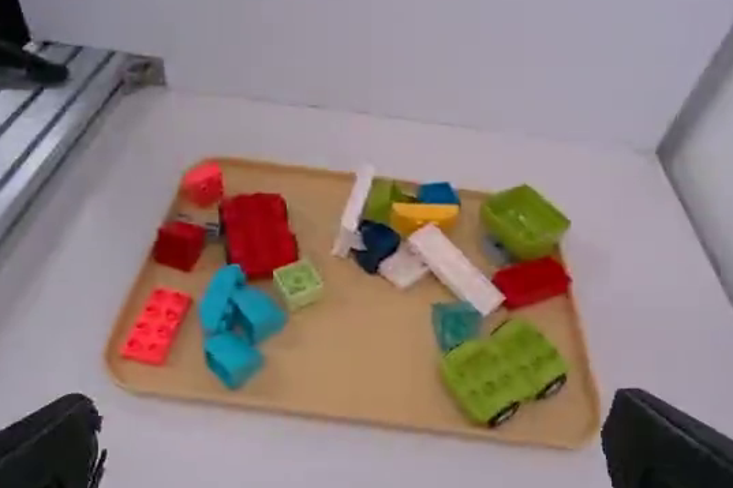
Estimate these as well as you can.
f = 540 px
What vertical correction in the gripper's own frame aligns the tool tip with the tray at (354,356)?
Down by 20.8 centimetres.
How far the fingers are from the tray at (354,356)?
About 34.1 centimetres.
